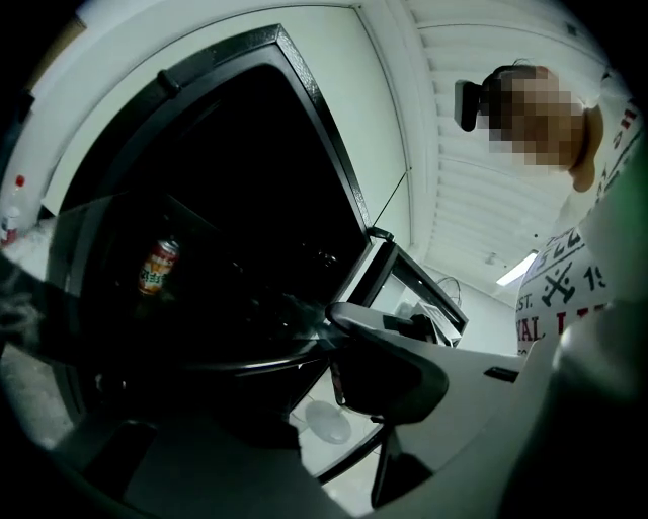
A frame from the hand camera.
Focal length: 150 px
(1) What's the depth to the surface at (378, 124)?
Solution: 92.1 centimetres
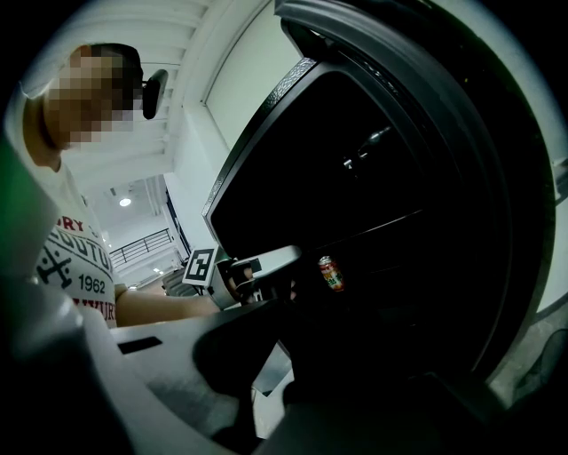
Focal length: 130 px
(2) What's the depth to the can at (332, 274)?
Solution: 34.2 centimetres
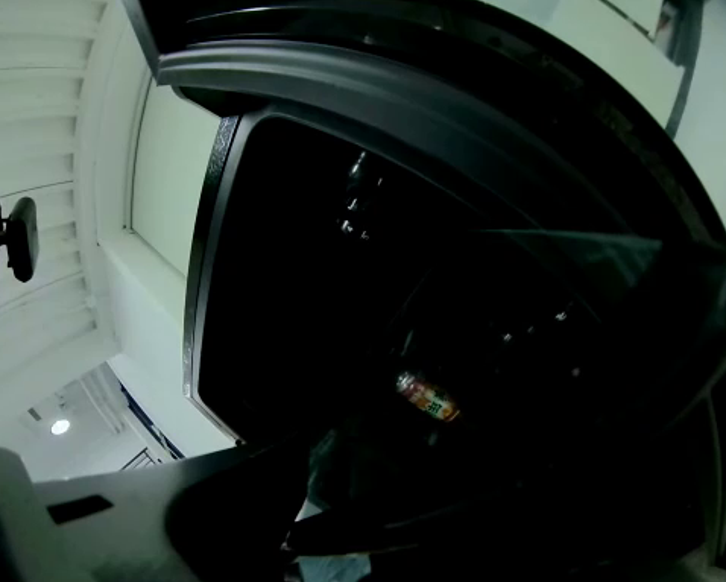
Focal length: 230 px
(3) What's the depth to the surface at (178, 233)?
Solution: 93.5 centimetres
